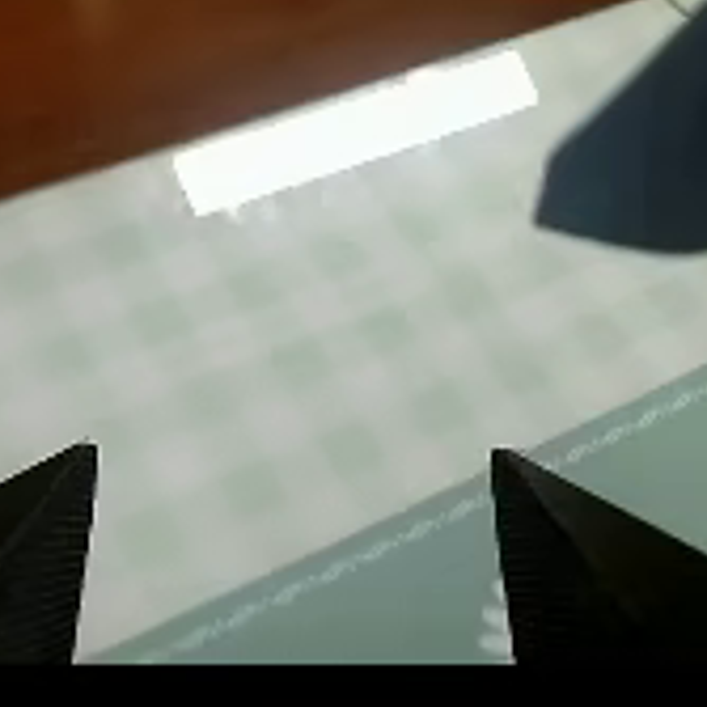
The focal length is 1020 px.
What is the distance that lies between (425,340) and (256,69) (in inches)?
12.12

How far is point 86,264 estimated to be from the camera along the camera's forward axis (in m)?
0.78

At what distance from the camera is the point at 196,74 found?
89.4 centimetres

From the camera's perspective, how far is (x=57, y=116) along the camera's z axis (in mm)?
848

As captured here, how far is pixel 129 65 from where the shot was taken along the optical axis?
88.8 cm

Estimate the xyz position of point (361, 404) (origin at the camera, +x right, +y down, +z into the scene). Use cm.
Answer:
(0.6, 3.8, 75.5)

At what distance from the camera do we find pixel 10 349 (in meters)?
0.73

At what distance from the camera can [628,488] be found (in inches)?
29.62

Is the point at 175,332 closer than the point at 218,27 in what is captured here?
Yes

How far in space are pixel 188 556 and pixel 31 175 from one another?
347mm

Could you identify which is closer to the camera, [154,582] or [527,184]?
[154,582]

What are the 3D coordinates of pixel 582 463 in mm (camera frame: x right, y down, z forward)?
(167, 81, 757)

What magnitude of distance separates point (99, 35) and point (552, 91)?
1.376 ft

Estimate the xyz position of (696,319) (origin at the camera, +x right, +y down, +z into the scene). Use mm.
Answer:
(279, -28, 842)

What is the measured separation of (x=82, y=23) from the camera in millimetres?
905

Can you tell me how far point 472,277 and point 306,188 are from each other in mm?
156

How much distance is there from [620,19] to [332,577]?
65.0cm

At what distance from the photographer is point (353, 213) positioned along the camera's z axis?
84.3cm

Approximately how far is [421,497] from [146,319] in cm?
24.4

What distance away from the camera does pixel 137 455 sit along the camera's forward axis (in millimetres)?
707

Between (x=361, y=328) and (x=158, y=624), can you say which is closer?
(x=158, y=624)
